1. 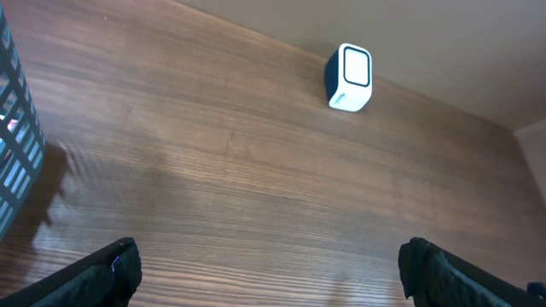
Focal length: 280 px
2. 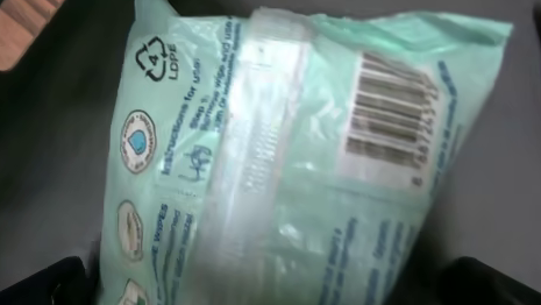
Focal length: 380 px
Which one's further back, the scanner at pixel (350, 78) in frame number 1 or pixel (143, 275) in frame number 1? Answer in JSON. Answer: {"result": "scanner at pixel (350, 78) in frame number 1"}
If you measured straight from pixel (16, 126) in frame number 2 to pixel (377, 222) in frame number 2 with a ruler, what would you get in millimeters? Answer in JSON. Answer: {"result_mm": 94}
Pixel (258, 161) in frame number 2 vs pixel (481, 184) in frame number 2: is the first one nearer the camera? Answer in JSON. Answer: {"result": true}
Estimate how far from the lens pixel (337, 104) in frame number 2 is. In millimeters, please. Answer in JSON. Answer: {"result_mm": 65}
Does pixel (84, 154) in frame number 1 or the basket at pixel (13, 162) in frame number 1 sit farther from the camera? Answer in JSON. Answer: {"result": "pixel (84, 154) in frame number 1"}
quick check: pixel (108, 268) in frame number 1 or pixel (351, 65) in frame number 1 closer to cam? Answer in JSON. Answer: {"result": "pixel (108, 268) in frame number 1"}
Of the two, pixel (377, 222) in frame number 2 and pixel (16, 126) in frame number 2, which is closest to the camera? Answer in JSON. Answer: {"result": "pixel (377, 222) in frame number 2"}
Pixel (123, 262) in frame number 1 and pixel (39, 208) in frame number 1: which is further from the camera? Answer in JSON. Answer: {"result": "pixel (39, 208) in frame number 1"}
